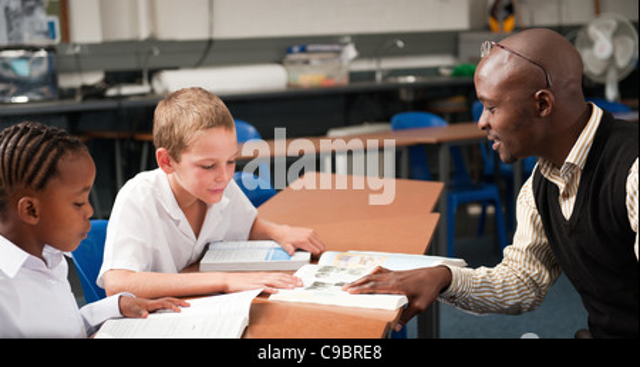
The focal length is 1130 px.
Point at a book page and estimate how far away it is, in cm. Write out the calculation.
Location: (189, 320)
Edge pixels: (96, 334), (248, 310)
Size in pixels = sqrt((248 - 96)^2 + (334 - 310)^2) = 154 px
Real size: about 26.5 cm
Depth = focal length * real size / size in pixels = 1130 * 26.5 / 154 = 194.4 cm
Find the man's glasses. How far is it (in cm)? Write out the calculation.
Location: (507, 49)
Edge pixels: (482, 43), (549, 77)
Size in pixels = sqrt((549 - 482)^2 + (77 - 43)^2) = 75 px
Real size: about 13.3 cm
Depth = focal length * real size / size in pixels = 1130 * 13.3 / 75 = 200.4 cm
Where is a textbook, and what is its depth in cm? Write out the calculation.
Location: (352, 270)
Edge pixels: (269, 296), (464, 261)
Size in pixels = sqrt((464 - 269)^2 + (296 - 261)^2) = 198 px
Real size: about 39.1 cm
Depth = focal length * real size / size in pixels = 1130 * 39.1 / 198 = 223.1 cm
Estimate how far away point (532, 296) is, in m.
2.156
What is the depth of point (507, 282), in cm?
216.5
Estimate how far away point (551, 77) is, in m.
1.849
